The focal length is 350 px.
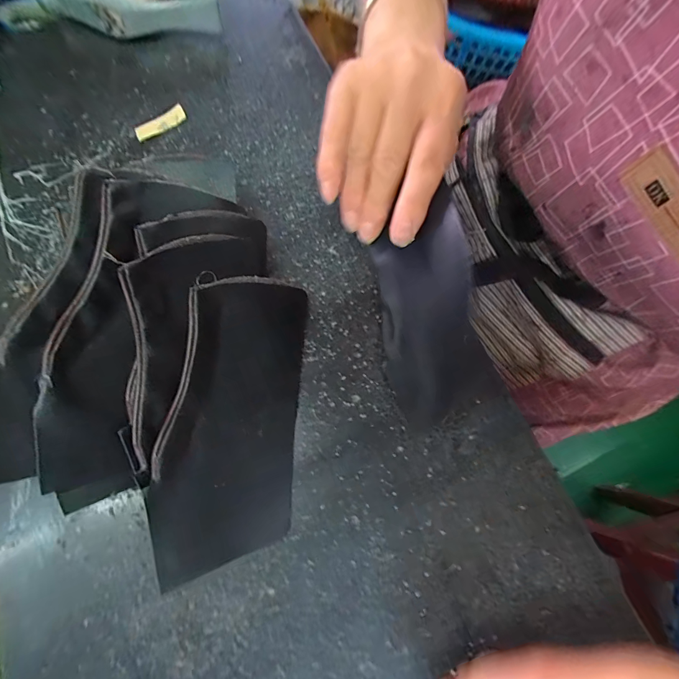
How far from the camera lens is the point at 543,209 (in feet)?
0.752

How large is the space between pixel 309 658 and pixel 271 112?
353 millimetres

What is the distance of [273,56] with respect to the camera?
288 millimetres

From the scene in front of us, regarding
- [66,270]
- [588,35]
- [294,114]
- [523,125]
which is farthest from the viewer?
[294,114]

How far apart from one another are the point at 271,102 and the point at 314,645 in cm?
35.8

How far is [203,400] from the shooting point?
181mm

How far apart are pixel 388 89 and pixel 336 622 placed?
27.5cm

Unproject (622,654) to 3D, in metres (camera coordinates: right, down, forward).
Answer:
(0.107, 0.119, 0.132)

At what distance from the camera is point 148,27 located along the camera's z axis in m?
0.274

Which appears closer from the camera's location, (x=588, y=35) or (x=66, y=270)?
(x=66, y=270)

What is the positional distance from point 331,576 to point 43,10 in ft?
1.527

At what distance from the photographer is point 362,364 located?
219 millimetres

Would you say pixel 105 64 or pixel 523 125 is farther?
pixel 105 64

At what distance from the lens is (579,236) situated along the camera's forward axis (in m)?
0.217

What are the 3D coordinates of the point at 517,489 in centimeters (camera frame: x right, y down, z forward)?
(10.5, 8.8, 20.5)

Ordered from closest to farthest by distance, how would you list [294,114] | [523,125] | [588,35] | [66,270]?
1. [66,270]
2. [588,35]
3. [523,125]
4. [294,114]

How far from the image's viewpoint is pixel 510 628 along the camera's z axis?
0.185m

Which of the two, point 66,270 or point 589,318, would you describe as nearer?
point 66,270

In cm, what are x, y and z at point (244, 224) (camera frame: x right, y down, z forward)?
(-5.4, -6.5, 19.8)

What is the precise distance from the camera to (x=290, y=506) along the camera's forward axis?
194 mm

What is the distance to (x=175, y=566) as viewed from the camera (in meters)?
0.163

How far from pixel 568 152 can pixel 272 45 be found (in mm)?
251

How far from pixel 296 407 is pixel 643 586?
82.5 centimetres
